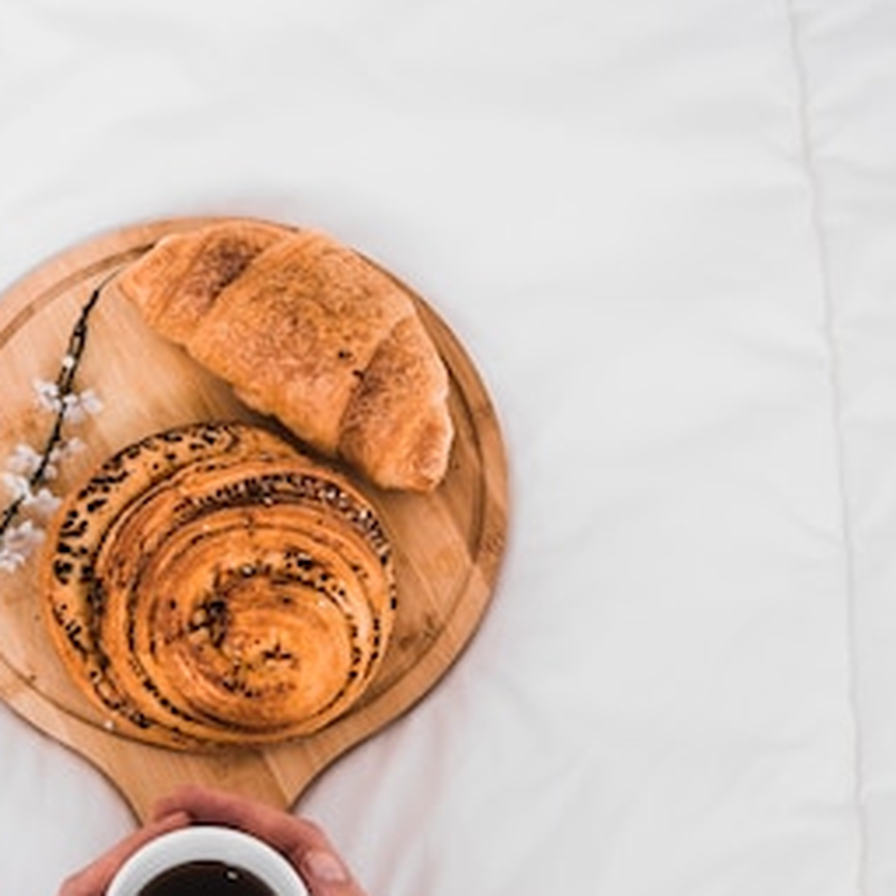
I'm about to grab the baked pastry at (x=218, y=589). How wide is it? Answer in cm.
roughly 13.2 centimetres
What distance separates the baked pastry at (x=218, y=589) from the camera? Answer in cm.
About 107.0 centimetres from the camera.
